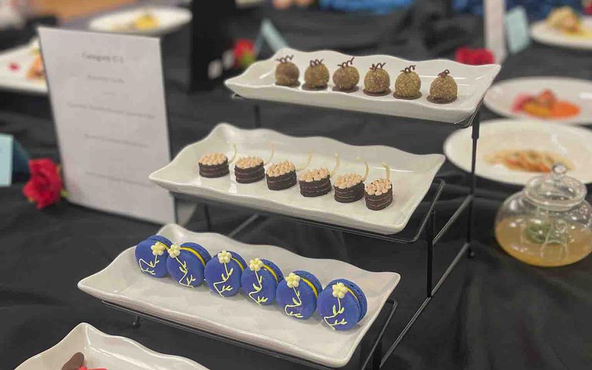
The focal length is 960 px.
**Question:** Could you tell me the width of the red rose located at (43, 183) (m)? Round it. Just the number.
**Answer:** 0.07

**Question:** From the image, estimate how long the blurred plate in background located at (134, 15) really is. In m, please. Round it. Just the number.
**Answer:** 0.23

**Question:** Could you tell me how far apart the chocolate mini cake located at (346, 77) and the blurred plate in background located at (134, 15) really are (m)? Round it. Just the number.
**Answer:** 1.14

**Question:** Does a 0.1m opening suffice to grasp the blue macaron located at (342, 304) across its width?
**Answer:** Yes

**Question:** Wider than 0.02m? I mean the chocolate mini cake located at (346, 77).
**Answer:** Yes

